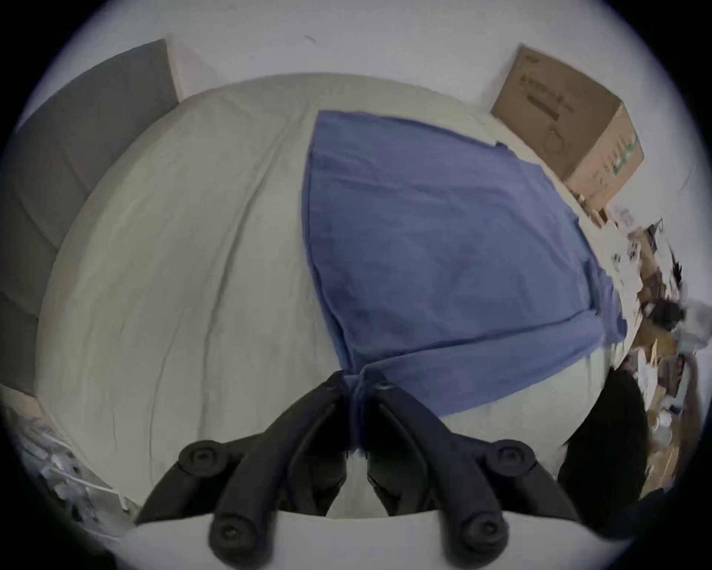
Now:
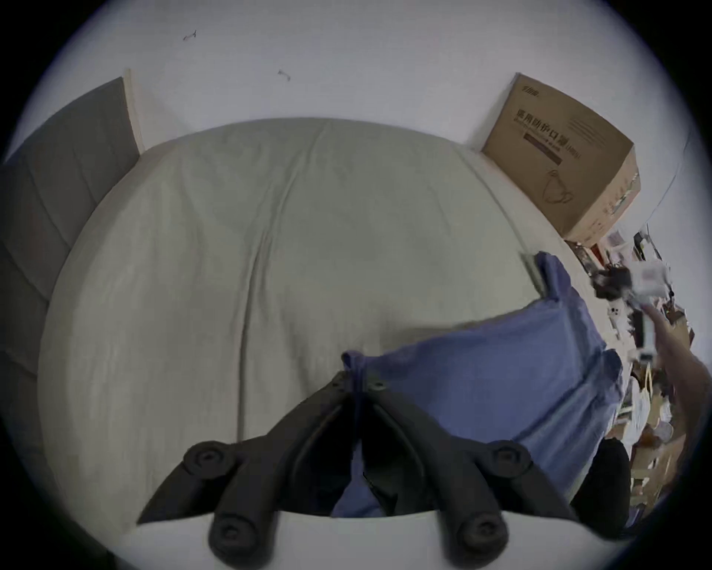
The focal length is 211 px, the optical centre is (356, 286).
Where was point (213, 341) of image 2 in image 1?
[255, 155]
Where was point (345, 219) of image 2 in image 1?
[358, 115]
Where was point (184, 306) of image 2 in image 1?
[235, 145]
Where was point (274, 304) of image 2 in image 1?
[304, 140]
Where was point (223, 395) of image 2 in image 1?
[254, 176]
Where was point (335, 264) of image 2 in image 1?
[349, 129]
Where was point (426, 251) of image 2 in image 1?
[420, 135]
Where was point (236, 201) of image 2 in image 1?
[277, 107]
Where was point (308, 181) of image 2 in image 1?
[332, 100]
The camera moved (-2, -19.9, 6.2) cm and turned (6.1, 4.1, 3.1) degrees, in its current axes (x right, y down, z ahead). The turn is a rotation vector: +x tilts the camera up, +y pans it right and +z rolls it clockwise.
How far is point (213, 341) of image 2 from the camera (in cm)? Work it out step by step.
In image 1: (255, 155)
Lens distortion: too large to triangulate
Estimated depth ≈ 17.4 cm
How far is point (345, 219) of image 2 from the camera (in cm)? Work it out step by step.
In image 1: (358, 115)
Lens distortion: too large to triangulate
Estimated depth ≈ 29.4 cm
